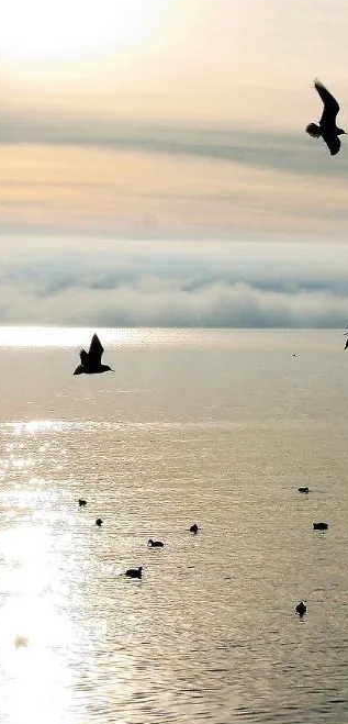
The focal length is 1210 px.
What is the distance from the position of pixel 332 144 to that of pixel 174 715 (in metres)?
28.4

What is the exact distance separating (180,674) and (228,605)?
43.2 feet

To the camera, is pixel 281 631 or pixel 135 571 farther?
pixel 135 571

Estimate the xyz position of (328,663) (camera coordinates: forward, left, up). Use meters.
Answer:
(59.25, -7.56, -14.69)

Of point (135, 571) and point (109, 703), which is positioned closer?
point (109, 703)

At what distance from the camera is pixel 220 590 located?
243 ft

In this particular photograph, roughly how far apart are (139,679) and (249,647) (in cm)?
727

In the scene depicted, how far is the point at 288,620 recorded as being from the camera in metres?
67.6

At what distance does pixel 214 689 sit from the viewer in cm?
5556

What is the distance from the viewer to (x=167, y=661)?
5904 centimetres

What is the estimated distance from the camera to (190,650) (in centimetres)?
6065

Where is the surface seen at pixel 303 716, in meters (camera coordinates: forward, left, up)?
(52.51, -5.61, -15.36)

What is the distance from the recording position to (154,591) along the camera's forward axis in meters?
74.2

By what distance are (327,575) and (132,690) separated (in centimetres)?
2618

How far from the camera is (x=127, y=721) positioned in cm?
5195

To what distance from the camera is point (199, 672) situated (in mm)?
57403

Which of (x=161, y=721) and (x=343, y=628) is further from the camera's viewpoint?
(x=343, y=628)

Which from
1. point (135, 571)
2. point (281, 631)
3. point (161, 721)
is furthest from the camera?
point (135, 571)

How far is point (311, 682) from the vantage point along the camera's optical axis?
56457 millimetres

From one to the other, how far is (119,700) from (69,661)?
6.87 metres

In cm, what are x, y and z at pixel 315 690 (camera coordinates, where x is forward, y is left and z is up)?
(5543, -647, -1500)

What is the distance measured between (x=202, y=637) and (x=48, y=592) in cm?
1500

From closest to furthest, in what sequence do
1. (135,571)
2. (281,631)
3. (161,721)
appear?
(161,721), (281,631), (135,571)
